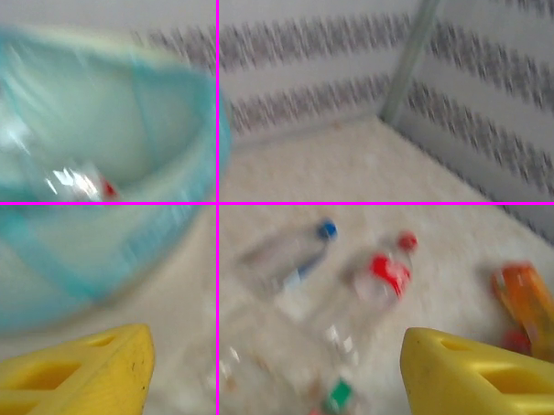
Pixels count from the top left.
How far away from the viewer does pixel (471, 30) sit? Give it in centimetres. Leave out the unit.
72
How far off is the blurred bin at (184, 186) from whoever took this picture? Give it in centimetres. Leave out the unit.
22
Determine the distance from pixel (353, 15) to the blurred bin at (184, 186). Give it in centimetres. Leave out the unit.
63
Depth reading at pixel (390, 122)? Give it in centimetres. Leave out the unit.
94
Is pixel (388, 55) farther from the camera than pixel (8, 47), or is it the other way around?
pixel (388, 55)
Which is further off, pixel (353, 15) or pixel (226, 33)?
pixel (353, 15)
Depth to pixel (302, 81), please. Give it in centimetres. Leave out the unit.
73
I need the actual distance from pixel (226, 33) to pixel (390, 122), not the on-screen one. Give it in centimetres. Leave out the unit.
53
